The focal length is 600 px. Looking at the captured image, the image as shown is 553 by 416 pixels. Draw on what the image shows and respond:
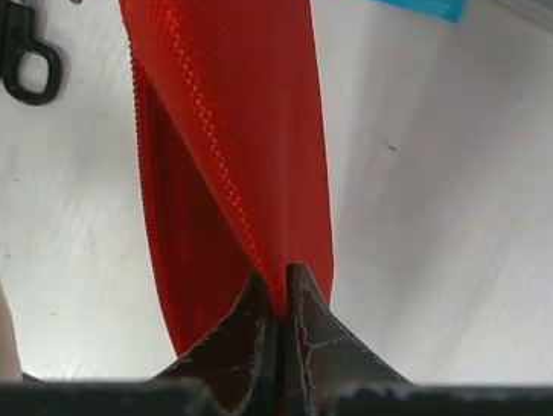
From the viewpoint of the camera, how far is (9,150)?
31.7 centimetres

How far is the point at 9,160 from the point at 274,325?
10.31 inches

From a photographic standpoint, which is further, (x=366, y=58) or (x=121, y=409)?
(x=366, y=58)

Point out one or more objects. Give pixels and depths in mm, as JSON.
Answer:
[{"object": "red first-aid pouch", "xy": [230, 99], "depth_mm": 102}]

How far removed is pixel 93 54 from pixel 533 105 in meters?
0.212

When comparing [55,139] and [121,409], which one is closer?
[121,409]

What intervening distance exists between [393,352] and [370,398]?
28.4 centimetres

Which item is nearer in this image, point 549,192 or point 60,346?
point 549,192

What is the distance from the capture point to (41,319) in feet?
1.107

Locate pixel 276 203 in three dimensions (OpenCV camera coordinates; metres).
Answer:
(0.000, -0.001, 0.117)

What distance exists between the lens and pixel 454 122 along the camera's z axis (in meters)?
0.275

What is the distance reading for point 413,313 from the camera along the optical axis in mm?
299

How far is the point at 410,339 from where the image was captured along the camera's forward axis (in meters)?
0.302

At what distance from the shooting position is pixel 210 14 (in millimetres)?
96

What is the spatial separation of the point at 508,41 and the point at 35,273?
27.0 centimetres

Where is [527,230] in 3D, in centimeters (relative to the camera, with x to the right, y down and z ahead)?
(12.0, 1.1, 28.0)

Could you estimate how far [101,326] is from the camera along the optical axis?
13.06 inches

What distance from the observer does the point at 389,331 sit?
303 mm
